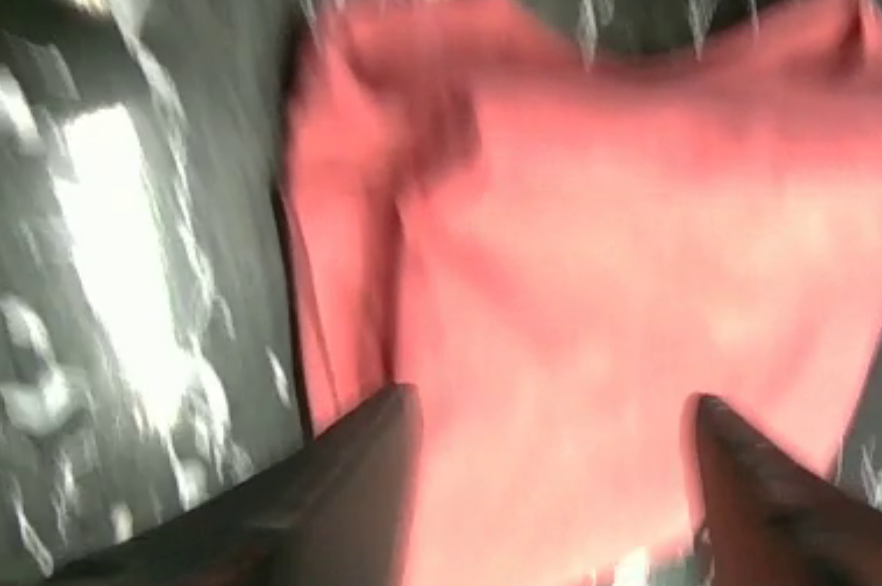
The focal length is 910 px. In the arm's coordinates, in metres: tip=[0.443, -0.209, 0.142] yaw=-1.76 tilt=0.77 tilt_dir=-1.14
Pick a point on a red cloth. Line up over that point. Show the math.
Red cloth: pixel (566, 245)
Where the gripper would land: (249, 197)
Error right in the picture ≈ 0.078 m
Error up in the picture ≈ -0.020 m
Picture right, in the arm's axes = (cos(yaw), sin(yaw)) = (cos(-1.76), sin(-1.76)) = (-0.188, -0.982)
Picture up, in the arm's axes = (-sin(yaw), cos(yaw)) = (0.982, -0.188)
Move = error right × picture right + error up × picture up = 0.078 × (-0.188, -0.982) + (-0.020) × (0.982, -0.188) = (-0.034, -0.073) m
New position = tip + move = (0.443, -0.209) + (-0.034, -0.073) = (0.409, -0.282) m
Distance to move = √((-0.034)² + (-0.073)²) = 0.081 m
Lined up before the move (within 0.02 m)? 0.081 ≥ 0.02, so no
